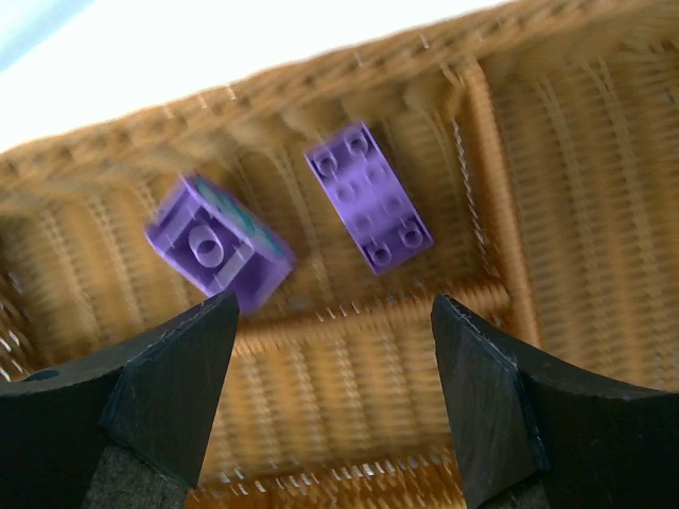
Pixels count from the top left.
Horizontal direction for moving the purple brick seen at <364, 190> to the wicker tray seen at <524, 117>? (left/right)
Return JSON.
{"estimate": "right"}
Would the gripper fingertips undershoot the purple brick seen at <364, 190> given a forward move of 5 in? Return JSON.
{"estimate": false}
